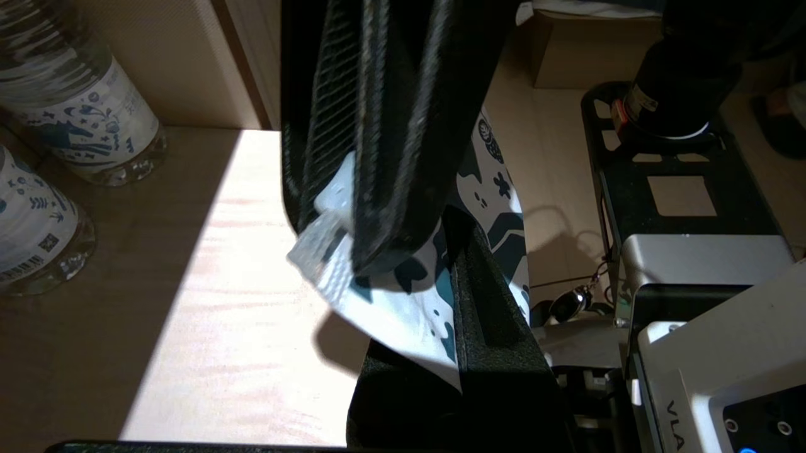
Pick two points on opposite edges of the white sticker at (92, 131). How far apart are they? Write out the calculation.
Physical size ~ 4.2 cm
Opposite edges: (75, 96), (111, 167)
Apparent size = sqrt((111 - 75)**2 + (167 - 96)**2) = 80 px
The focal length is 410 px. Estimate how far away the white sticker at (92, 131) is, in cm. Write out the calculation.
Depth = focal length * physical size / apparent size = 410 * 4.2 / 80 = 21.5 cm
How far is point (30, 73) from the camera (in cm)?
19.2
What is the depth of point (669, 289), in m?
0.311
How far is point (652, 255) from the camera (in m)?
0.325
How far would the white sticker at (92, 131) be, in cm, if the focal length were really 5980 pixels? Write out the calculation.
Depth = focal length * physical size / apparent size = 5980 * 4.2 / 80 = 313.9 cm
